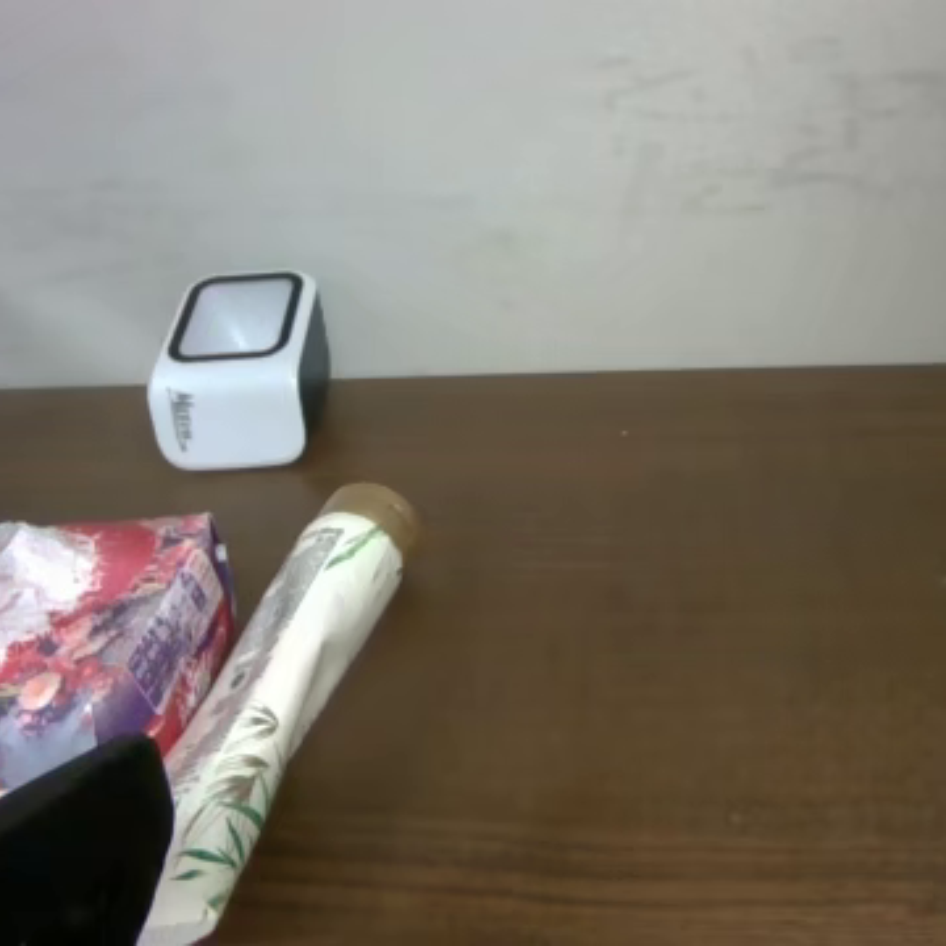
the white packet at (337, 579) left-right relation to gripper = left
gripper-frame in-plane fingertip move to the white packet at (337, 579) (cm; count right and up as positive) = (-10, -11)
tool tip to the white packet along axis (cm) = 22
